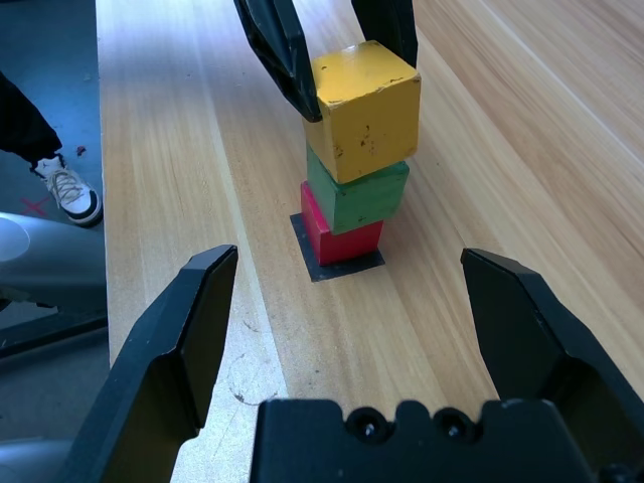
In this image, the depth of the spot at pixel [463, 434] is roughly 61 mm.
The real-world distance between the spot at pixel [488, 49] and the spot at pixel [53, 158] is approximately 1277 mm.
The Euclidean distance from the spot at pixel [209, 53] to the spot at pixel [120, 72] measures 83 mm.
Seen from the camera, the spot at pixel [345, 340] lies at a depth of 231 mm.
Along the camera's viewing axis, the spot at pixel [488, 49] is 383 mm out.
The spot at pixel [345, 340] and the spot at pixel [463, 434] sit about 173 mm from each other.
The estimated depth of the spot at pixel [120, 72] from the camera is 360 mm.
